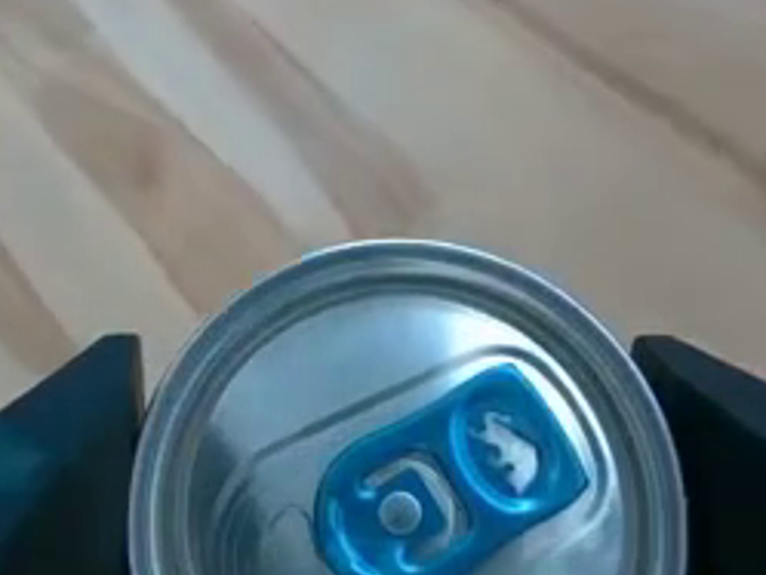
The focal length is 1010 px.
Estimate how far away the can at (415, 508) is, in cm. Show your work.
Physical size ≈ 4.9 cm
Edges: (130, 508), (681, 508)
Apparent size = 681 − 130 = 551 px
Depth = focal length × physical size / apparent size = 1010 × 4.9 / 551 = 9.0 cm
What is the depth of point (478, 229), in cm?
29.9
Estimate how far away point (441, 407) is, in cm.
9.2
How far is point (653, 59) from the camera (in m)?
0.28
